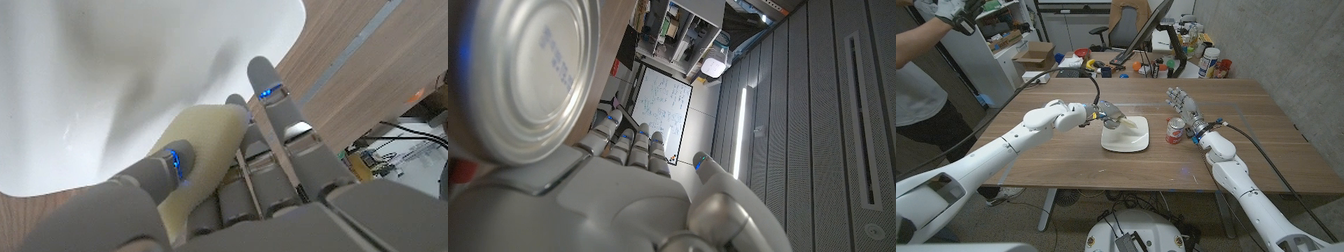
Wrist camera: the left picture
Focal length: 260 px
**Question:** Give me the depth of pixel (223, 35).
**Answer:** It's about 18.0 centimetres away.

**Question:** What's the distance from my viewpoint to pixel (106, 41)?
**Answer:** Its depth is about 15.0 centimetres.

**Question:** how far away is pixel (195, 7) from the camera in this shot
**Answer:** The depth is 15.9 centimetres.

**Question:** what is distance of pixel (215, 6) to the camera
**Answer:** 16.3 centimetres from the camera.

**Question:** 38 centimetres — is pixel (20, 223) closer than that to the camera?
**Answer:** yep

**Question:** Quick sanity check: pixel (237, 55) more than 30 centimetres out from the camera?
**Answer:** nope

